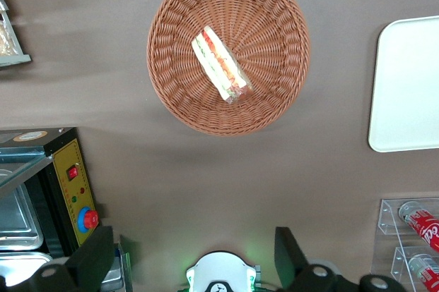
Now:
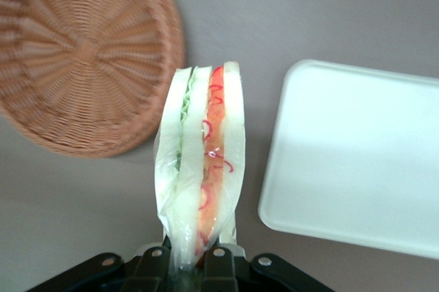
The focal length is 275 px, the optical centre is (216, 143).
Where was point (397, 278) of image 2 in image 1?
out of view
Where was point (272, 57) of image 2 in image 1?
[365, 25]
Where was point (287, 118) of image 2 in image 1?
[382, 67]
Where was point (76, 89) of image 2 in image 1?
hidden
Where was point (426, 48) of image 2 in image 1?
out of view
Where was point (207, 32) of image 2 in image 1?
[313, 18]
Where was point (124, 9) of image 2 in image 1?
[250, 18]
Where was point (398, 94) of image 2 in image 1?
out of view
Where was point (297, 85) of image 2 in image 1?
[388, 41]
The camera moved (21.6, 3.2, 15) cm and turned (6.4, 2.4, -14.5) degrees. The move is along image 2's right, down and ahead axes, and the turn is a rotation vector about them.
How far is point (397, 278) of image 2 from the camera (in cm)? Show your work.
Same point in image 1: out of view, so can't triangulate
Depth by eye ≈ 45.8 cm
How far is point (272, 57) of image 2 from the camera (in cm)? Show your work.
Same point in image 1: (365, 25)
Lens distortion: small
Corrected for the turn = (365, 25) rotated by (-6.4, -2.4, 14.5) degrees = (366, 98)
Shift in x = 366 − 272 = 94 px
Pixels from centre = 366 − 216 = 150 px
Depth = (focal length × move right − pixels from centre × move ahead) / shift = (275 × 21.6 − 150 × 15) / 94 = (5940 − 2250) / 94 = 3690 / 94 = 39.3 cm
